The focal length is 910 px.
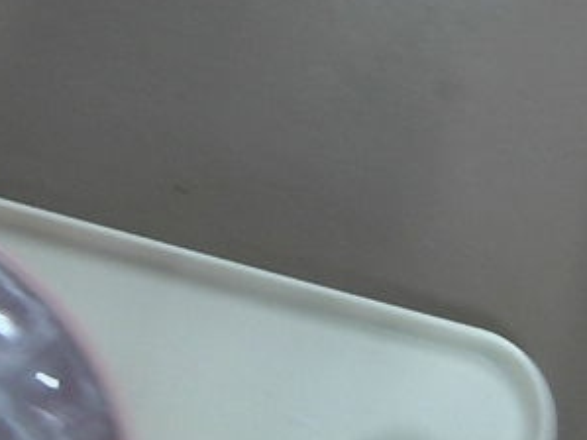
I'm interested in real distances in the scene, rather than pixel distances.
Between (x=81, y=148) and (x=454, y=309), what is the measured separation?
0.511ft

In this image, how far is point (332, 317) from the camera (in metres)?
0.345

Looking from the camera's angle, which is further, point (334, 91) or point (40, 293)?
point (334, 91)

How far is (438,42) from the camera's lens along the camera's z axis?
36.4 centimetres

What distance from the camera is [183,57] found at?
13.93 inches

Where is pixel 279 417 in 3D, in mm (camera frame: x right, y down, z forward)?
(-5, 73, 340)

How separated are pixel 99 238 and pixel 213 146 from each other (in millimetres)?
55

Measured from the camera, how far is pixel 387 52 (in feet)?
1.187

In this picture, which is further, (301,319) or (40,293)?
(301,319)

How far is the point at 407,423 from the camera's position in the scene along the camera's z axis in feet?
1.129

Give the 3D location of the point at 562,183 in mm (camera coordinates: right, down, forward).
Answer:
(108, -15, 362)

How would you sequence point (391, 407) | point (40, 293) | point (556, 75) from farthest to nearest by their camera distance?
point (556, 75)
point (391, 407)
point (40, 293)

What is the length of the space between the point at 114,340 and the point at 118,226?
1.66 inches

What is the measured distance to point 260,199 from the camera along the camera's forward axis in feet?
1.149

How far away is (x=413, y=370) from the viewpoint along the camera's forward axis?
0.346 meters

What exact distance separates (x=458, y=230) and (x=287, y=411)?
0.096 meters

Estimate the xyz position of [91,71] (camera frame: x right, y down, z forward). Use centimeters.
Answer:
(-7.8, -5.7, 35.0)

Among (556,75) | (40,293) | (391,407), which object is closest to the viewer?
(40,293)

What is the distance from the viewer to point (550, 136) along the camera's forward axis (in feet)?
1.195

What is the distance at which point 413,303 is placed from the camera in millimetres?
351

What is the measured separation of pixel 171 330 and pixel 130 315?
1.6cm

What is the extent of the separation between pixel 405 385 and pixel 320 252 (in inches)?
2.35
